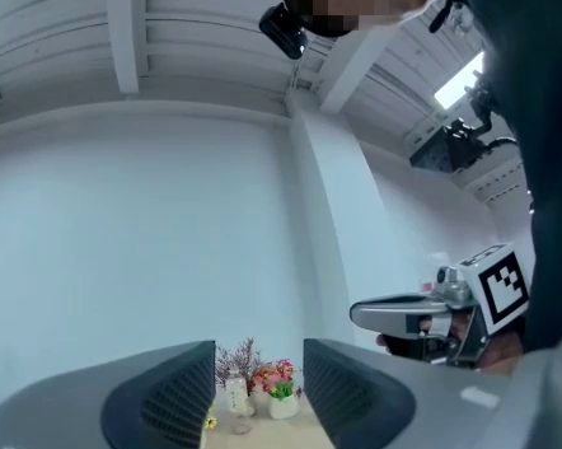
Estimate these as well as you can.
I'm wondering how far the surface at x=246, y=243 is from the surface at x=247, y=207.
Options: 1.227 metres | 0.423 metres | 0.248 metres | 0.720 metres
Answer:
0.248 metres
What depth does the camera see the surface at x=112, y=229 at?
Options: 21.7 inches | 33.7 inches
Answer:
33.7 inches
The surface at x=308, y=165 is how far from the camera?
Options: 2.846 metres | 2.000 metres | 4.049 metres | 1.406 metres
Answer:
1.406 metres
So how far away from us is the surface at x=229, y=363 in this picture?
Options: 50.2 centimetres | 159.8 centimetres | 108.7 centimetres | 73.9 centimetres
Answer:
50.2 centimetres
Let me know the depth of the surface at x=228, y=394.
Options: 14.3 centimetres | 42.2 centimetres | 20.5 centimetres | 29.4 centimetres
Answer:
42.2 centimetres
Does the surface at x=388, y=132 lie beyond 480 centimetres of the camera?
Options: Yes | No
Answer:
No
